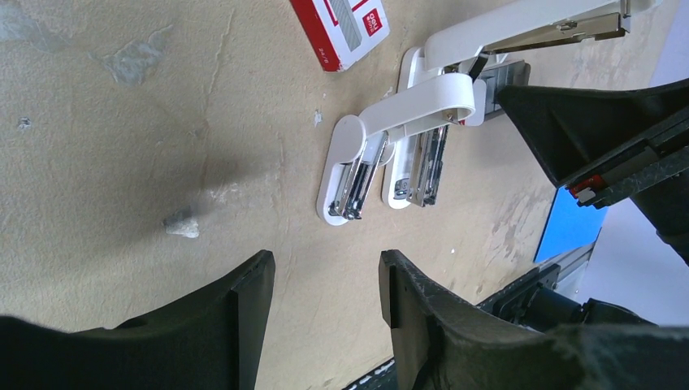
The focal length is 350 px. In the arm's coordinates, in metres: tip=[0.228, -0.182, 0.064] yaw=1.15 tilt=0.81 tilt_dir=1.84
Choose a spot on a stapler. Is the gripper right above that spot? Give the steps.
Stapler: at (446, 88)
Spot straight below the gripper: (268, 215)
Offset right in the picture ≈ 0.054 m
Offset up in the picture ≈ 0.068 m
Picture right, in the arm's axes = (cos(yaw), sin(yaw)) = (cos(1.15), sin(1.15)) = (0.408, 0.913)
Picture up, in the arm's axes = (-sin(yaw), cos(yaw)) = (-0.913, 0.408)
Move = offset right · picture right + offset up · picture up = 0.054 · (0.408, 0.913) + 0.068 · (-0.913, 0.408) = (-0.040, 0.077) m
Goal = tip + move = (0.228, -0.182) + (-0.040, 0.077) = (0.188, -0.105) m
Distance to move = √((-0.040)² + 0.077²) = 0.087 m
Lined up (within 0.02 m)? 0.087 ≥ 0.02, so no
